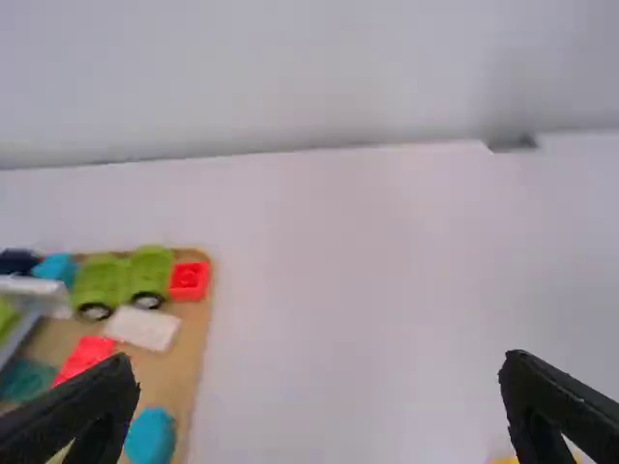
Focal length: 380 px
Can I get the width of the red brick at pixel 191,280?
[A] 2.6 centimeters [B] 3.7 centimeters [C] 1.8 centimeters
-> [B] 3.7 centimeters
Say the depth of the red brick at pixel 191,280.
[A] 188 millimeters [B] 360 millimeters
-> [B] 360 millimeters
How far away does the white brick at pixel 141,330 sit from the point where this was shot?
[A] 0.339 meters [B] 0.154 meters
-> [A] 0.339 meters
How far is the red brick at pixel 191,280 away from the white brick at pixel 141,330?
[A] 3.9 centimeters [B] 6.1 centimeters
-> [B] 6.1 centimeters
